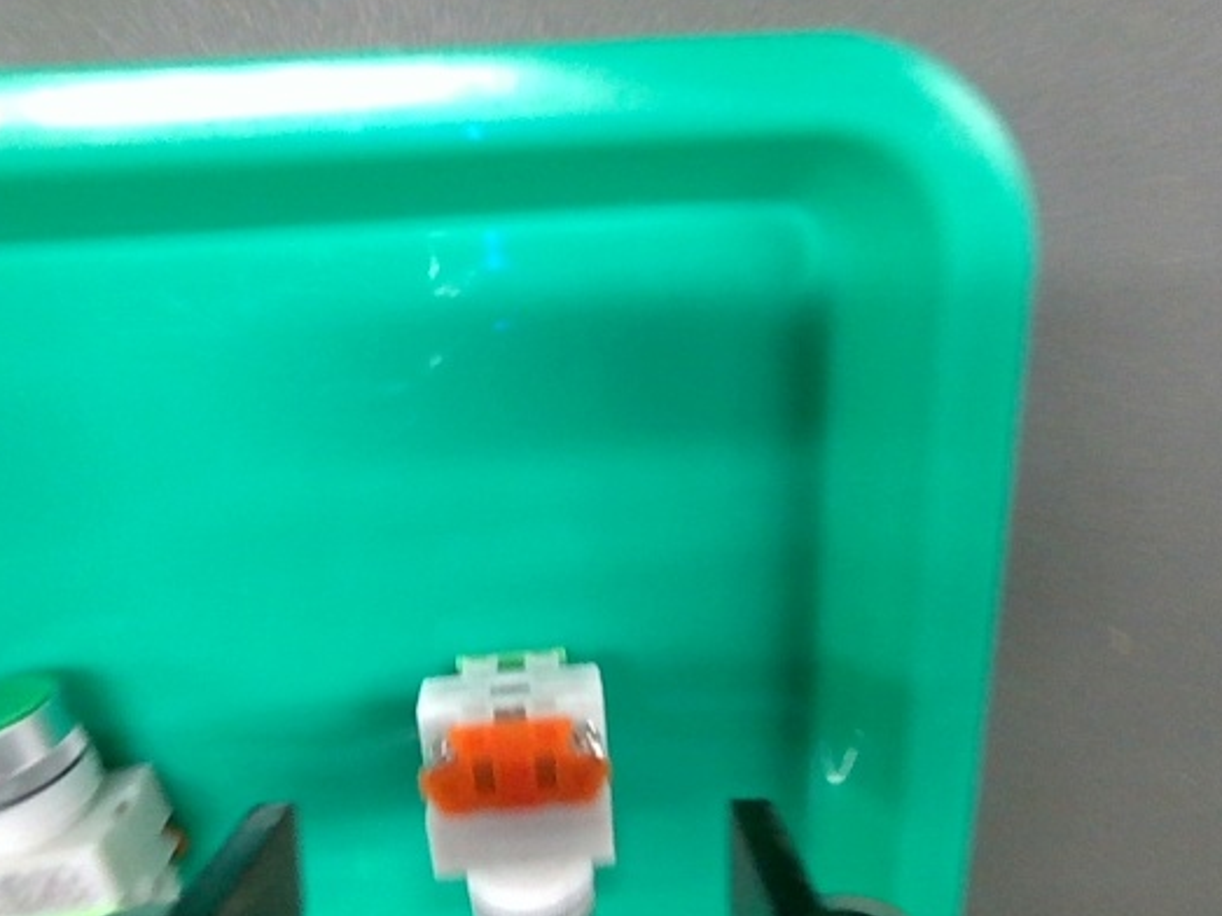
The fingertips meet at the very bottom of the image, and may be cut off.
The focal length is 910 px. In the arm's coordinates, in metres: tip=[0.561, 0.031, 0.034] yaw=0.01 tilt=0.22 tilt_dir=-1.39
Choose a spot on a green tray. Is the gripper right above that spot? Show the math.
Green tray: pixel (237, 99)
Spot straight below the gripper: (517, 820)
Gap right in the picture ≈ -0.037 m
Gap up in the picture ≈ 0.130 m
Picture right, in the arm's axes = (cos(yaw), sin(yaw)) = (cos(0.01), sin(0.01)) = (1.000, 0.010)
Picture up, in the arm's axes = (-sin(yaw), cos(yaw)) = (-0.010, 1.000)
Move = gap right × picture right + gap up × picture up = -0.037 × (1.000, 0.010) + 0.130 × (-0.010, 1.000) = (-0.038, 0.130) m
New position = tip + move = (0.561, 0.031) + (-0.038, 0.130) = (0.523, 0.161) m
Length of the move = √((-0.038)² + 0.130²) = 0.135 m
Lined up (within 0.02 m)? 0.135 ≥ 0.02, so no
